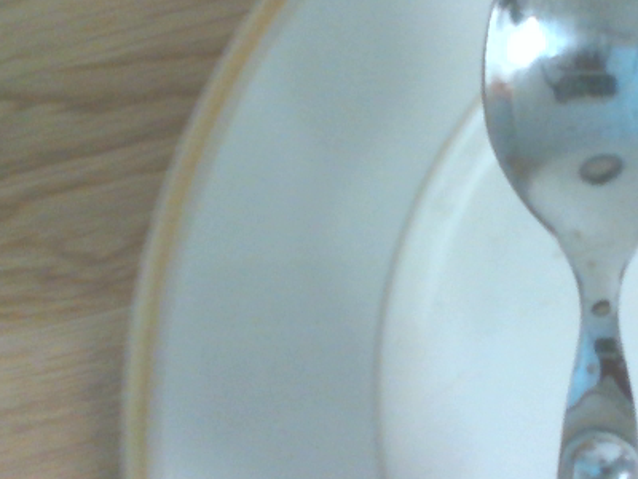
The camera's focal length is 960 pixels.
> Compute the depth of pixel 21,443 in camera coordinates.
Approx. 19.9 cm
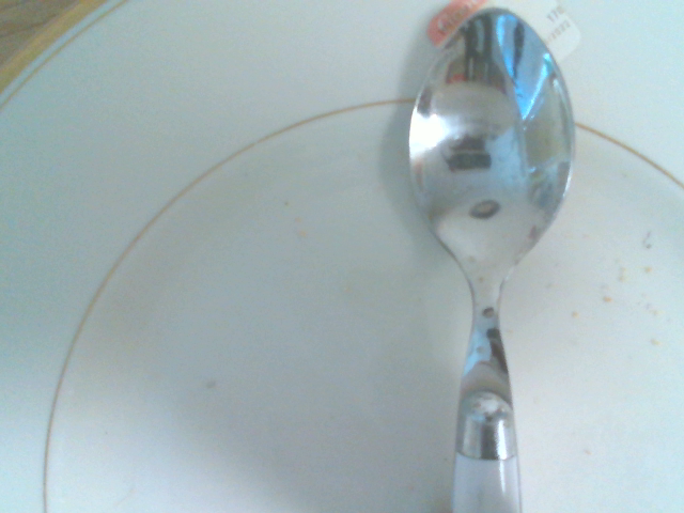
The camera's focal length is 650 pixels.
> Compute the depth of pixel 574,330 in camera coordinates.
Approx. 15.4 cm
